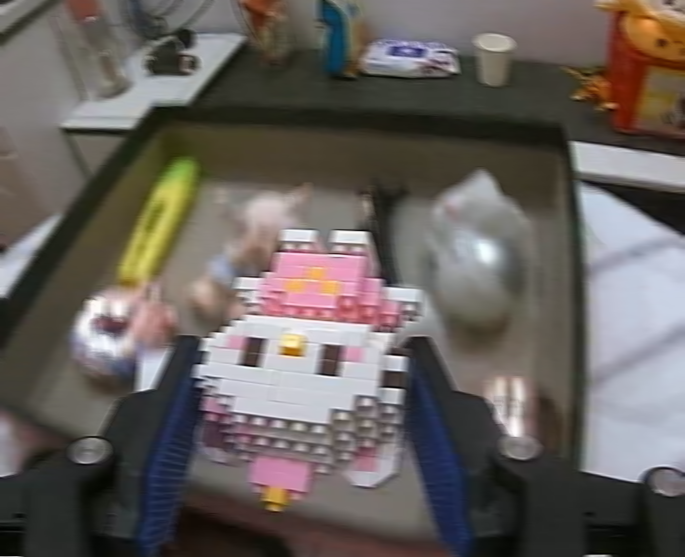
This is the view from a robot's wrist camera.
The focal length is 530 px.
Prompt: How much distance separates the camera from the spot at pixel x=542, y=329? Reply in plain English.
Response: I'd say 260 mm.

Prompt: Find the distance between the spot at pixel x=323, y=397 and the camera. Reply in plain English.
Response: I'd estimate 94 mm.

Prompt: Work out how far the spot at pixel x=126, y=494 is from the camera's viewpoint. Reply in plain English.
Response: Close to 70 mm.

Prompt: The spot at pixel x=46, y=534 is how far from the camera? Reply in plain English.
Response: Close to 57 mm.

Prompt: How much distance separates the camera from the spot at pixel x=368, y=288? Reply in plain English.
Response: Depth: 116 mm.

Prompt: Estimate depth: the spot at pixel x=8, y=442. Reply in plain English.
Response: About 246 mm from the camera.

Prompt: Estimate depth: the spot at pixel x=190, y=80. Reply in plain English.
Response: About 1033 mm from the camera.

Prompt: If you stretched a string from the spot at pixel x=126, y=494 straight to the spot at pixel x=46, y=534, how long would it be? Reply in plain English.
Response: Just about 15 mm.

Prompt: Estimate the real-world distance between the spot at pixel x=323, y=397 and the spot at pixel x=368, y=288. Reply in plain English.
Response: That's roughly 31 mm.

